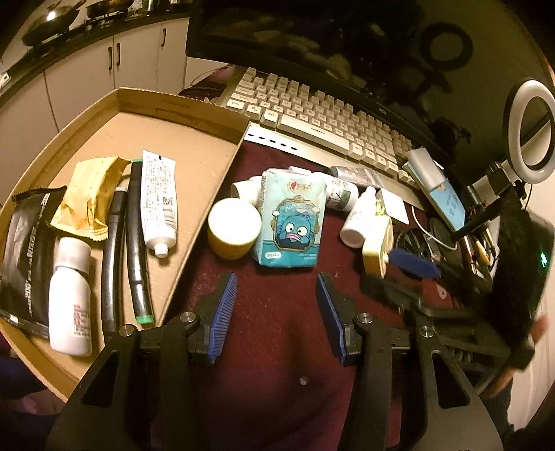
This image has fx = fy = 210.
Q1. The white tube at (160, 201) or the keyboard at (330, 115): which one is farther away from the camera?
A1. keyboard

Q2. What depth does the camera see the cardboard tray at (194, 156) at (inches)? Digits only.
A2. 8.3

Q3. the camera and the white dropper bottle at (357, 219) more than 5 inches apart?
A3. Yes.

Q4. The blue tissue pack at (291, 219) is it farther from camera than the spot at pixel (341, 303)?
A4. Yes.

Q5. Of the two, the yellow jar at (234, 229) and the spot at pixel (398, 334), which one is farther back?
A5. yellow jar at (234, 229)

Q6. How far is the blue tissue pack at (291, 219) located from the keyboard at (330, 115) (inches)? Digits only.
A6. 8.7

